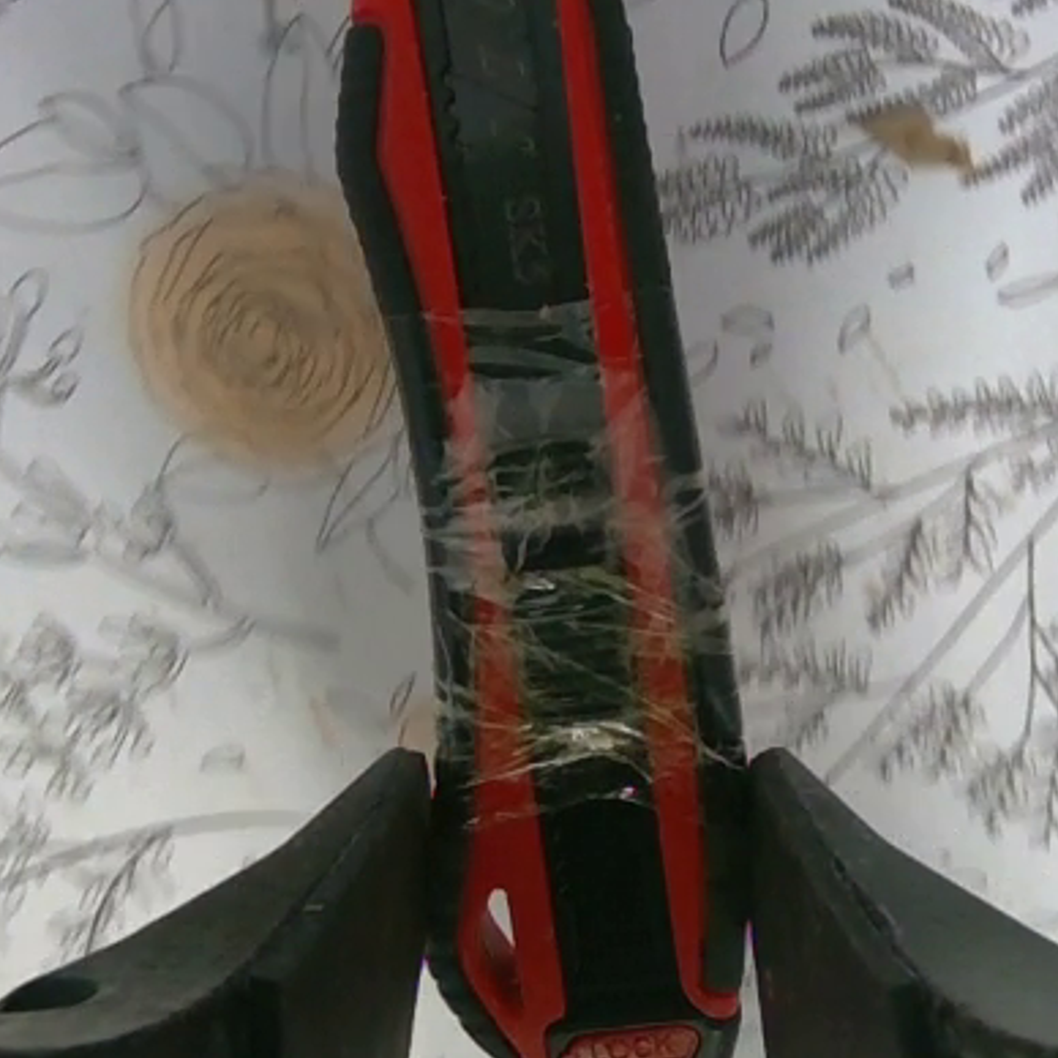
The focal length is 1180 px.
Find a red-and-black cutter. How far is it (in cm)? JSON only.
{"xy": [492, 151], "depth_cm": 11.8}
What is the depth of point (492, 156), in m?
0.118
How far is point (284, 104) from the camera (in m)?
0.153
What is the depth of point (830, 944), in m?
0.094
